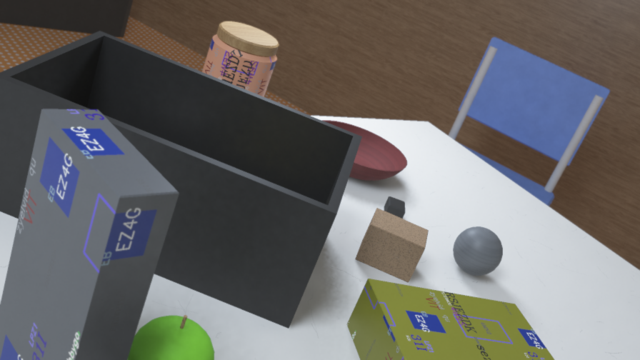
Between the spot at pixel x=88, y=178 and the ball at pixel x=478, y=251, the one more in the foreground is the spot at pixel x=88, y=178.
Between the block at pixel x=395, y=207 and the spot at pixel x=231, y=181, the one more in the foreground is the spot at pixel x=231, y=181.
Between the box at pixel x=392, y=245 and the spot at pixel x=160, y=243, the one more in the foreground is the spot at pixel x=160, y=243.
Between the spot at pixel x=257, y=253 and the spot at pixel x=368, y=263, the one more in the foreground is the spot at pixel x=257, y=253.
